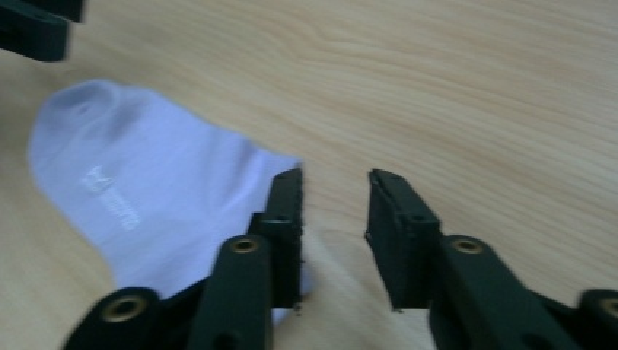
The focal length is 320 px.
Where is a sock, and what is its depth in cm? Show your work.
Position in the image: (155, 178)
Endpoints: (110, 266), (183, 109)
Size in pixels = √((183 - 110)² + (266 - 109)²) = 173 px
True size ≈ 9.4 cm
Distance from the camera = focal length · true size / size in pixels = 320 · 9.4 / 173 = 17.4 cm
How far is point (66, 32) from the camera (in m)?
0.15
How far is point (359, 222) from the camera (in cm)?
14.2
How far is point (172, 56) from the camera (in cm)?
22.5
